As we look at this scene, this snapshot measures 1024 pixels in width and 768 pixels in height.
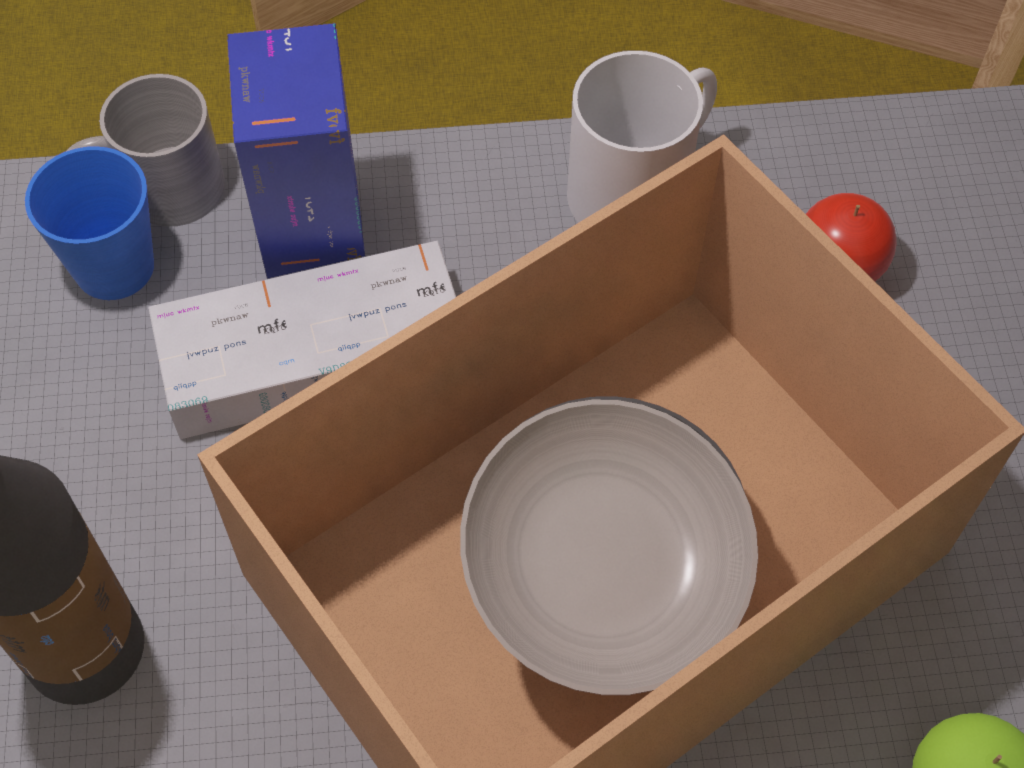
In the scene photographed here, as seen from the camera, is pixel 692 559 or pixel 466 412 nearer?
pixel 692 559

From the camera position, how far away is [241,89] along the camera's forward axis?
96.7 centimetres

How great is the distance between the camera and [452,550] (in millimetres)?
988

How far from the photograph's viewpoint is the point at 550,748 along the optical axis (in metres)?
0.923

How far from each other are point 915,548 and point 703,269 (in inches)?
10.13

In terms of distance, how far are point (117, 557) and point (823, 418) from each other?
1.565ft

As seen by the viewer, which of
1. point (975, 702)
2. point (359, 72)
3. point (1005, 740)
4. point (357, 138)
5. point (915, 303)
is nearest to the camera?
point (1005, 740)

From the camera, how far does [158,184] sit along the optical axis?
1.075 metres

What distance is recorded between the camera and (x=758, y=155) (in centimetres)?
115.6

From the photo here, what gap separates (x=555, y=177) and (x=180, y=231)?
282 millimetres

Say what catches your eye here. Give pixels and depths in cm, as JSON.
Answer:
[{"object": "mug", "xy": [632, 117], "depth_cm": 112.2}]

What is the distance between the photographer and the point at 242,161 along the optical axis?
37.90 inches

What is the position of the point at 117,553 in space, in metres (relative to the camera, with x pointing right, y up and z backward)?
(-0.257, -0.111, -0.989)

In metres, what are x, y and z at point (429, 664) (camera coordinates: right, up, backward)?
(-0.052, -0.176, -0.949)

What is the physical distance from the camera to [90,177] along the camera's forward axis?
1063mm

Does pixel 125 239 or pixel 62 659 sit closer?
pixel 62 659

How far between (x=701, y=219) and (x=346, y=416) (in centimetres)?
27.9

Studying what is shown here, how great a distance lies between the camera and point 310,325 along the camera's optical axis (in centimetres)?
102.8
